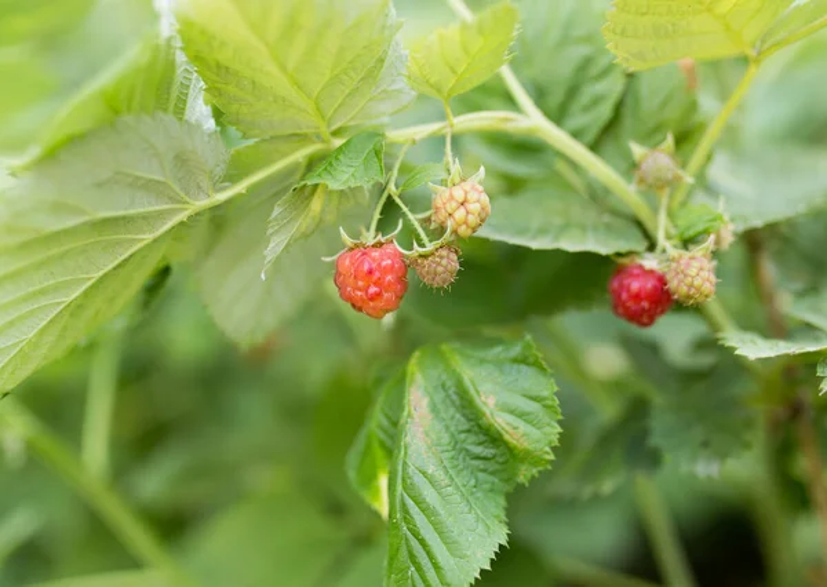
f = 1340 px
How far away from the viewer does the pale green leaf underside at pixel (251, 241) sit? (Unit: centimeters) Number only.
37.4
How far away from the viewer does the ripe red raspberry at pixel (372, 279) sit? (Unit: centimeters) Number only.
32.9
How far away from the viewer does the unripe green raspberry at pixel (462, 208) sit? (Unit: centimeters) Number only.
32.6
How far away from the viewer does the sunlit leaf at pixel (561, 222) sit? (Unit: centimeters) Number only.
36.8
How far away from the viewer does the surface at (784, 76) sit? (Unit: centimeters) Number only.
55.9
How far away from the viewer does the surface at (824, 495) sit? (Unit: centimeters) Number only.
41.1
